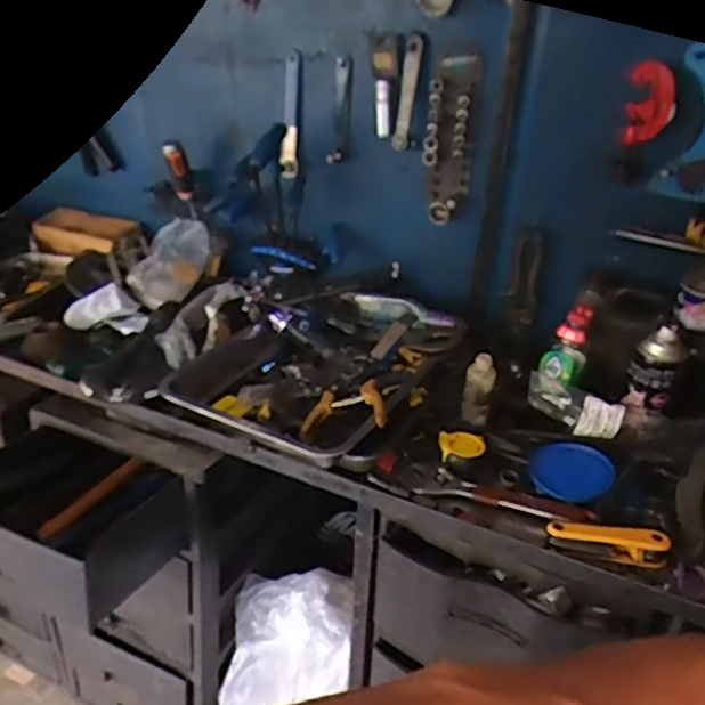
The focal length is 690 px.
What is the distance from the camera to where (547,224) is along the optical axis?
102.8cm

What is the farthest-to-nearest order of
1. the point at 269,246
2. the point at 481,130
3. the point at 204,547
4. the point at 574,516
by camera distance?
the point at 269,246, the point at 204,547, the point at 481,130, the point at 574,516

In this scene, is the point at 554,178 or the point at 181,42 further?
the point at 181,42

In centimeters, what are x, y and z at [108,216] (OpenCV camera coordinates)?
(-49.4, -27.6, 139.6)

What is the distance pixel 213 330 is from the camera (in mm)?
1129

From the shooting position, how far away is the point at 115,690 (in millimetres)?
1419

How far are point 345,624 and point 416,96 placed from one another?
2.781 feet

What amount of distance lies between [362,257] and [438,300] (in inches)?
6.44

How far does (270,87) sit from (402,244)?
1.125 ft

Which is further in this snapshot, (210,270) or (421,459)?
(210,270)

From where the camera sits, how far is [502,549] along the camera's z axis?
80.0 centimetres

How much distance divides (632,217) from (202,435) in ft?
2.242

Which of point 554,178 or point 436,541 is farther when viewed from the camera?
point 554,178

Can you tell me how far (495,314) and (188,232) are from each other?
602 millimetres

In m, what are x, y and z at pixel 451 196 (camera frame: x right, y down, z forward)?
(0.158, -0.249, 1.101)

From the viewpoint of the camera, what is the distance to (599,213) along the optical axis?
100.5 centimetres

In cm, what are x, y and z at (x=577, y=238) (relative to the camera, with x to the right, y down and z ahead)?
(33.8, -17.0, 103.4)

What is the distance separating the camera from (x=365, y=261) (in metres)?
1.217

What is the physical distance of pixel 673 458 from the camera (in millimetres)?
923

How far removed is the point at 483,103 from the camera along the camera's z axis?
1.000 metres

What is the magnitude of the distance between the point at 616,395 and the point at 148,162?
93.8cm

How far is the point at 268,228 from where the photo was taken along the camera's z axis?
3.977 feet

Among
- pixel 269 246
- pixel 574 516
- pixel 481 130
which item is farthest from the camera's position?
pixel 269 246
